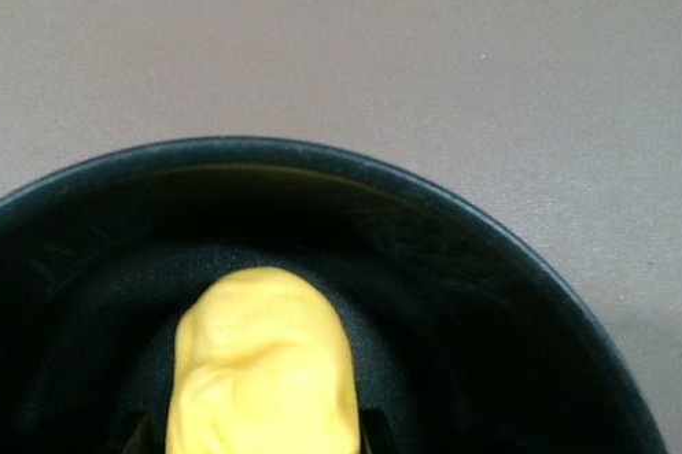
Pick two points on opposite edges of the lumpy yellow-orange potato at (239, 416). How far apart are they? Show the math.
Physical size ≈ 4.8 cm
Edge pixels: (168, 416), (358, 416)
Size in pixels = 358 − 168 = 190 px
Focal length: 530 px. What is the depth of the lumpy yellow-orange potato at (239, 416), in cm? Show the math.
Distance = focal length × physical size / size in pixels = 530 × 4.8 / 190 = 13.4 cm
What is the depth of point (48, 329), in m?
0.168
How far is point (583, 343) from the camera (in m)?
0.100
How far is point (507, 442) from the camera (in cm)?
15.4
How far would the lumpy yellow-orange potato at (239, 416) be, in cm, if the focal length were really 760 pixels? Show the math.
Distance = focal length × physical size / size in pixels = 760 × 4.8 / 190 = 19.2 cm
